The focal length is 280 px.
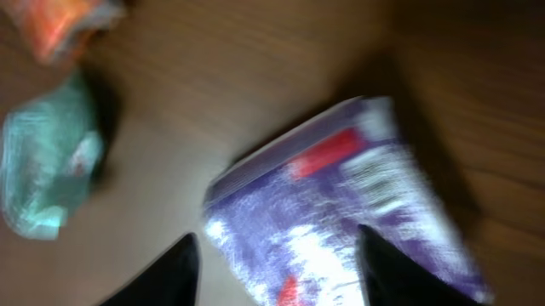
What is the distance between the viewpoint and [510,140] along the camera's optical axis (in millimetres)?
173

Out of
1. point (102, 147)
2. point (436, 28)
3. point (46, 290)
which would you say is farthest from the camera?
point (46, 290)

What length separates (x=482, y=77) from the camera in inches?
6.59

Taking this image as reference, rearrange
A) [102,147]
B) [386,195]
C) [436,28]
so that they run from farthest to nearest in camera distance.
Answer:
1. [102,147]
2. [436,28]
3. [386,195]

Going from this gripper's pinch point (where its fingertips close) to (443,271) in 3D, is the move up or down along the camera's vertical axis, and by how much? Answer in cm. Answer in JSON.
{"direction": "down", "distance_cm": 3.0}

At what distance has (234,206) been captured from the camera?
0.159 m

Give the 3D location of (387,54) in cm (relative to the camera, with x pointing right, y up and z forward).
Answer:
(7.4, 6.1, 17.4)

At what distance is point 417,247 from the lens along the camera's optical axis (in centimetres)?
14.5

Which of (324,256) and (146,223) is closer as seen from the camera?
(324,256)

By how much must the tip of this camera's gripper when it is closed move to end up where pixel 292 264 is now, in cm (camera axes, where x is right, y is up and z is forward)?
(1.3, -3.0, 6.2)

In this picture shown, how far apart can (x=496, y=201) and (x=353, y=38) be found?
0.145 meters

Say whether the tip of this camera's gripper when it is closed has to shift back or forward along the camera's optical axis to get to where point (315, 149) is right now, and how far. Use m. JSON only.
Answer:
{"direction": "forward", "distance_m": 0.050}

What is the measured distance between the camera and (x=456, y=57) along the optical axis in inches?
6.58

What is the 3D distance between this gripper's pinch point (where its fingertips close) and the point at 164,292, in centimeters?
3.8

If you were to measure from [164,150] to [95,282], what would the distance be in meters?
0.162

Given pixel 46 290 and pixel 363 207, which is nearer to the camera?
pixel 363 207

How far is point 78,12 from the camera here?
163 millimetres

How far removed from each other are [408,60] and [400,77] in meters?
0.011

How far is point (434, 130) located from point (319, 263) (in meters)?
0.114

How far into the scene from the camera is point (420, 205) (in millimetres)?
141

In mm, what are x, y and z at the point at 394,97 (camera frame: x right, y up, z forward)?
(81, 35, 179)

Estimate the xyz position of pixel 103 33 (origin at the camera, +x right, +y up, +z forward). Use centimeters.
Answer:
(-12.4, 8.8, 20.3)

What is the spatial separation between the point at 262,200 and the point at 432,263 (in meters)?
0.097

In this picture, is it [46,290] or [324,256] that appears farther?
[46,290]

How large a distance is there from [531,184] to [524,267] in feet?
0.199

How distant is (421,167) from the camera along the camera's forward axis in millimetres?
186

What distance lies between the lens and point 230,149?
0.681 ft
